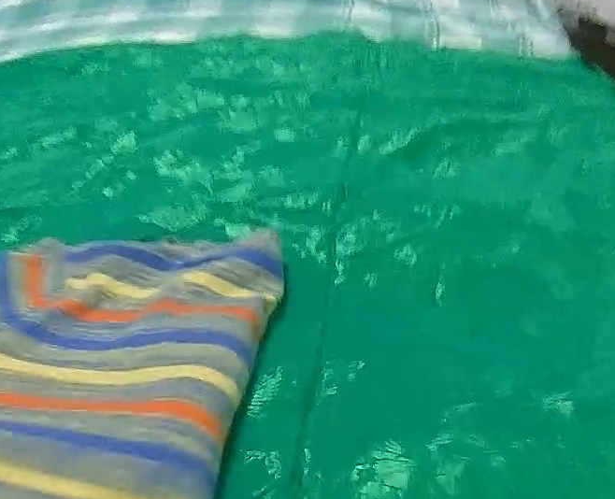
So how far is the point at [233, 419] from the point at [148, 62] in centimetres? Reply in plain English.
The actual distance between the point at [233, 419] and the point at [148, 62] is close to 72.0 cm.
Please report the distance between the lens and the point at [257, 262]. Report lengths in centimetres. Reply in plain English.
The z-distance from the camera to the point at [257, 262] is 35.5 cm.
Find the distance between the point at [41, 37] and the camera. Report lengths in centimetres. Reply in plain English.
The range from the camera to the point at [41, 37] is 111.1 cm.
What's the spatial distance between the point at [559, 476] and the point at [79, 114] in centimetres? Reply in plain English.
Taking depth into account, the point at [559, 476] and the point at [79, 114] are 64.7 cm apart.
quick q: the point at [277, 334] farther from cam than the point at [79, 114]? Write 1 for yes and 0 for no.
0
